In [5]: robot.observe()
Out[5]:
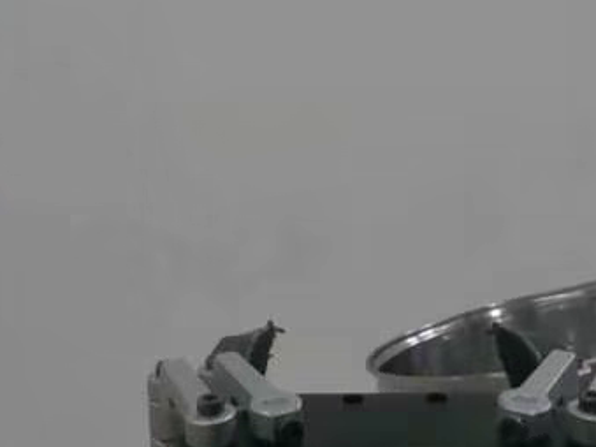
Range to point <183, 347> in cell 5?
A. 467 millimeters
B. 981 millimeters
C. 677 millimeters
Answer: C
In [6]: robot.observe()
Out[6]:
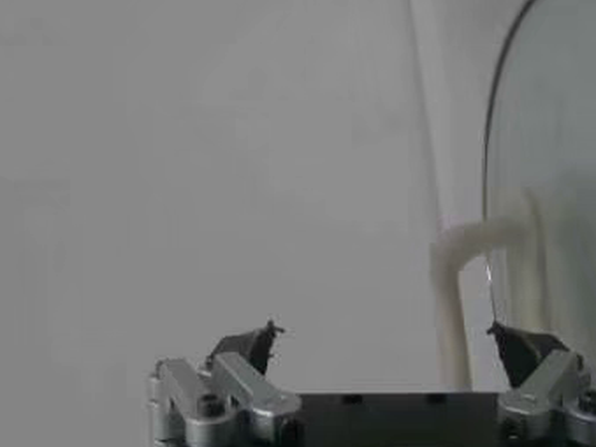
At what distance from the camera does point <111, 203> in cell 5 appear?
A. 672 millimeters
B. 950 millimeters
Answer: A
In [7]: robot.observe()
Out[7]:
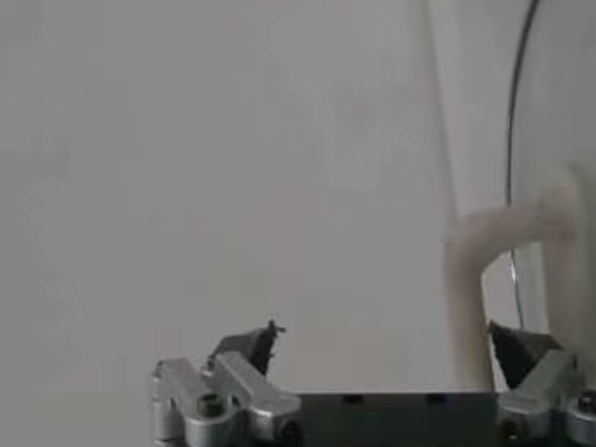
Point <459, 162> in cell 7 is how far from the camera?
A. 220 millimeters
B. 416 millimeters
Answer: B
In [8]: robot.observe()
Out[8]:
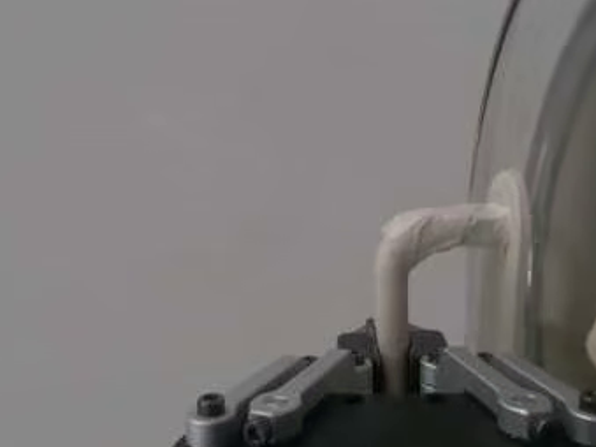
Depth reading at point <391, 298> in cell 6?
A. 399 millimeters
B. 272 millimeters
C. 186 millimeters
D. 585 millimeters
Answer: D
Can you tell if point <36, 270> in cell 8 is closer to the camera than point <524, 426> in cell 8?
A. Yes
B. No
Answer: B
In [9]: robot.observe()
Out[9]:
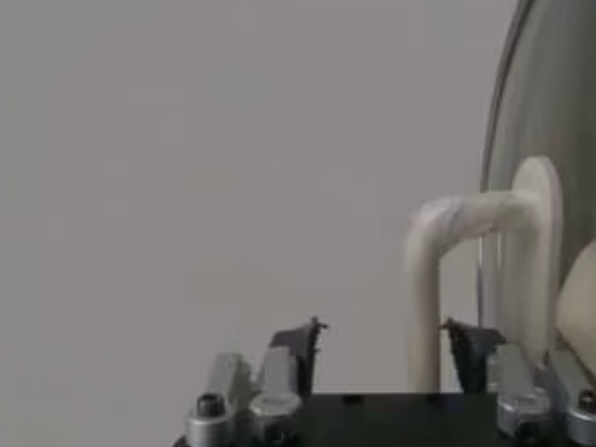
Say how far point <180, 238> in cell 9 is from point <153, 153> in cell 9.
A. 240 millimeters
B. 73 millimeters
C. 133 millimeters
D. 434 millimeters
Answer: B
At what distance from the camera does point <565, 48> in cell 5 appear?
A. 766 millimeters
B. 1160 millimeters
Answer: A
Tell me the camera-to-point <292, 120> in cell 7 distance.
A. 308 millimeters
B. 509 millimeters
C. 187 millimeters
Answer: B
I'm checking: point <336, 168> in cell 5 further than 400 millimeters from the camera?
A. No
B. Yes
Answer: B
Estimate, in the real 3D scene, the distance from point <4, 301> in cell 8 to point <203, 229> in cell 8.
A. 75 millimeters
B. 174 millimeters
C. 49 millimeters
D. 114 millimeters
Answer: B
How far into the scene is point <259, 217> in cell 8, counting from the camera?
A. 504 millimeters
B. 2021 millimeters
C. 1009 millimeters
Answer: A
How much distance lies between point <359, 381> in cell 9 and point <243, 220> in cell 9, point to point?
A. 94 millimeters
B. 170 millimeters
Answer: B
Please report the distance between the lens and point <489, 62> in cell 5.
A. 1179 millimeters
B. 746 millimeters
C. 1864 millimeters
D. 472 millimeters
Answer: B
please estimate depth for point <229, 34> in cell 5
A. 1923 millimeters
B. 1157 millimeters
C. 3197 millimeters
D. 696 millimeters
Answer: D
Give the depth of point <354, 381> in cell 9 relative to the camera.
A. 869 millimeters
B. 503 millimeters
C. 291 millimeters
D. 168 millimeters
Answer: B
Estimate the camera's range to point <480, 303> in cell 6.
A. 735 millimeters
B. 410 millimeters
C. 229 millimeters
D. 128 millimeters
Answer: B
